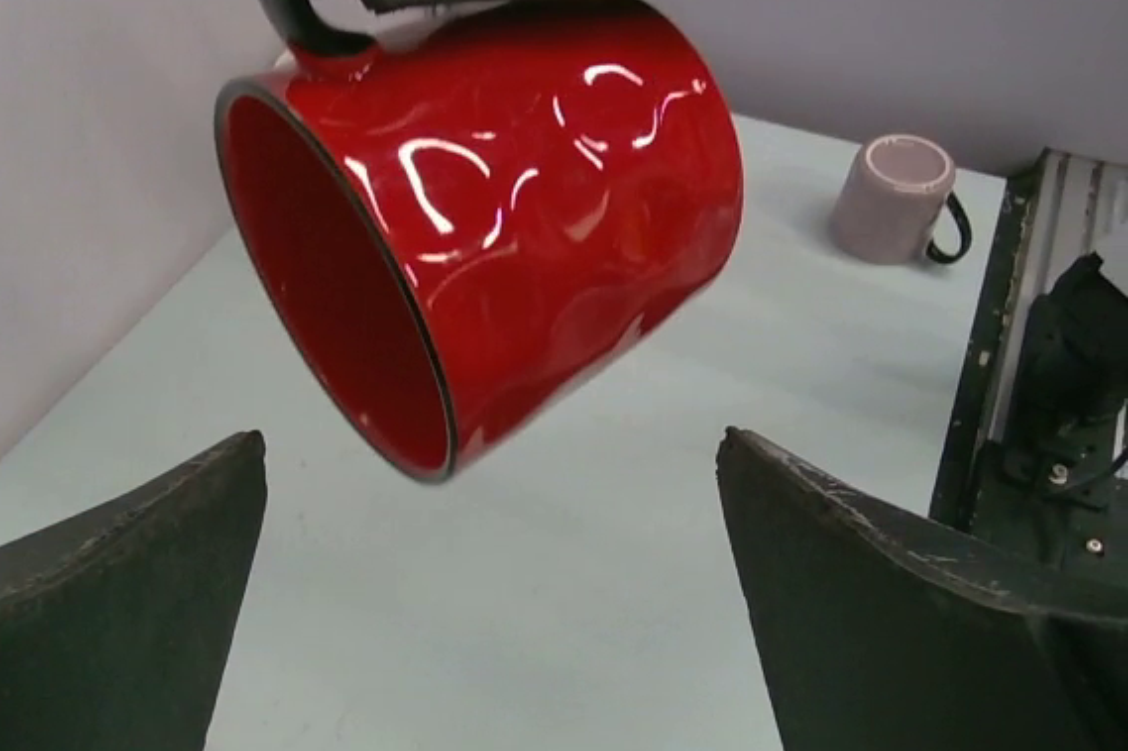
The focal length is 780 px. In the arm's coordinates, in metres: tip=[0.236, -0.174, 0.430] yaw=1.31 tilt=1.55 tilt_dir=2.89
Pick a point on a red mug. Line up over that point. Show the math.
Red mug: at (478, 207)
Spot straight below the gripper: (490, 448)
Error right in the image ≈ 0.003 m
Error up in the image ≈ 0.024 m
Image right, in the arm's axes = (cos(yaw), sin(yaw)) = (cos(1.31), sin(1.31)) = (0.258, 0.966)
Image up, in the arm's axes = (-sin(yaw), cos(yaw)) = (-0.966, 0.258)
Move = error right × image right + error up × image up = 0.003 × (0.258, 0.966) + 0.024 × (-0.966, 0.258) = (-0.022, 0.009) m
New position = tip + move = (0.236, -0.174) + (-0.022, 0.009) = (0.214, -0.165) m
Length of the move = √((-0.022)² + 0.009²) = 0.024 m
Lined up before the move (within 0.02 m)? 0.024 ≥ 0.02, so no
